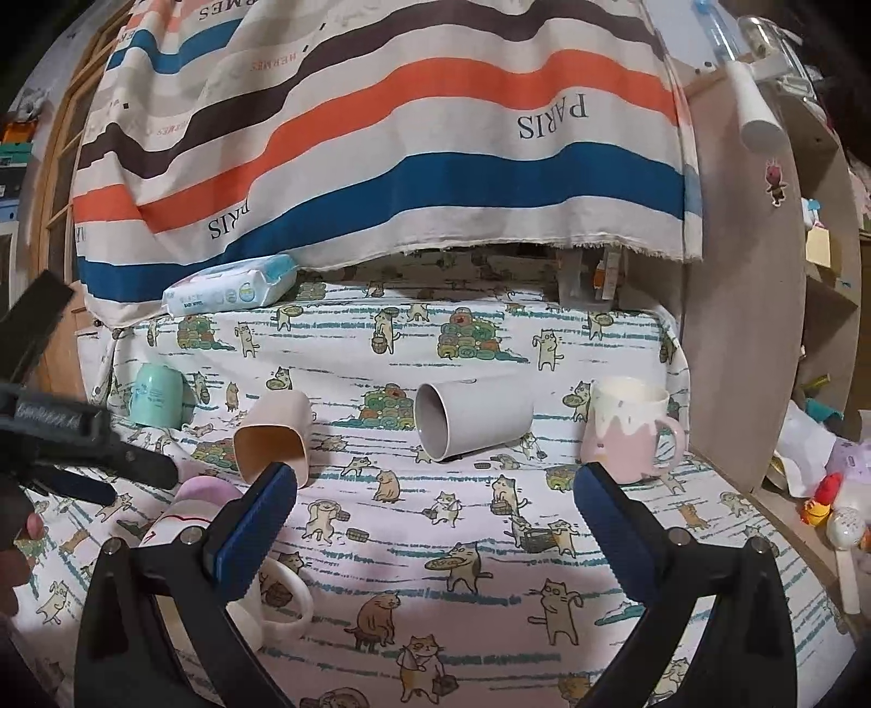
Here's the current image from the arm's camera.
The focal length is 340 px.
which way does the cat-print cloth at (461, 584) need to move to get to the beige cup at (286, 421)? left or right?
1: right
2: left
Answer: 2
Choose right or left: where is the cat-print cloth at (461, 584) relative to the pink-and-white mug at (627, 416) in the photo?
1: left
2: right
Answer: 1
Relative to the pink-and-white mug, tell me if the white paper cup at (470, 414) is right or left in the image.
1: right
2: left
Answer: 2
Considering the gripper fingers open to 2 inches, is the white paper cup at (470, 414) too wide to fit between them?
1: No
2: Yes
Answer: 2
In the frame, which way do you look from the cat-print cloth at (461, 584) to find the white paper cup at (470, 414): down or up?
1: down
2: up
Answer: 2
